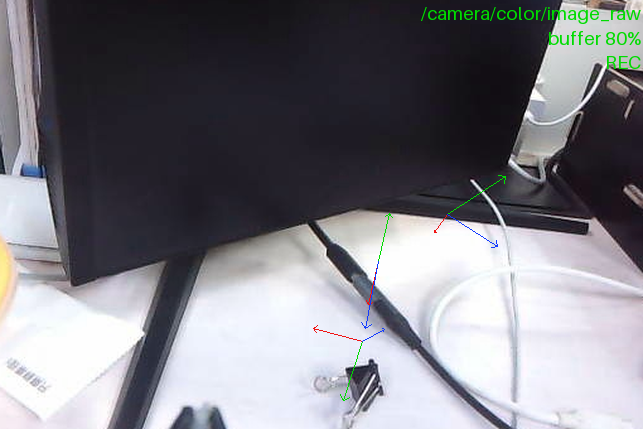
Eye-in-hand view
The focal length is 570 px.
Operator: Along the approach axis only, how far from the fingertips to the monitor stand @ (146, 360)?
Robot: 16.8 centimetres.
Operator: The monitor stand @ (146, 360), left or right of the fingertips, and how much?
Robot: Left: 5.4 centimetres.
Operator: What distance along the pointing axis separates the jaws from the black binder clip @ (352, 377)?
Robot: 15.3 centimetres.
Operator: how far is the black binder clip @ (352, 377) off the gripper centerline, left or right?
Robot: Right: 5.7 centimetres.
